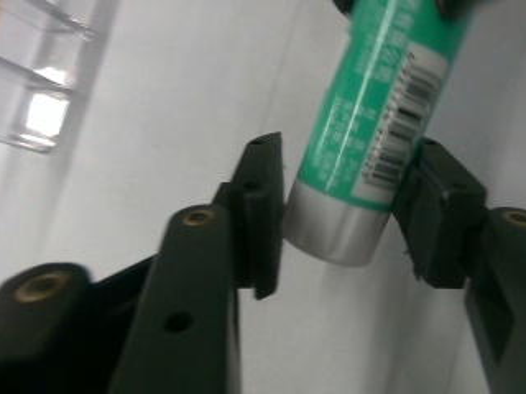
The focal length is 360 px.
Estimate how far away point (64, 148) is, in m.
0.22
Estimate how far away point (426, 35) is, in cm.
6.6
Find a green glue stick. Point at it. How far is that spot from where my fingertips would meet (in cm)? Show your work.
Where the fingertips would meet: pixel (331, 181), depth ≈ 10.8 cm
Green glue stick: pixel (378, 105), depth ≈ 6.9 cm
Forward = object depth − fingertip depth = 6.9 − 10.8 = -3.9 cm
Right of the fingertips ≈ 0.8 cm
Down from the fingertips ≈ -1.3 cm
Straight-line distance = √(forward² + right² + down²) = √((-3.9)² + 0.8² + (-1.3)²) = 4.2 cm
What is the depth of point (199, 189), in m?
0.16
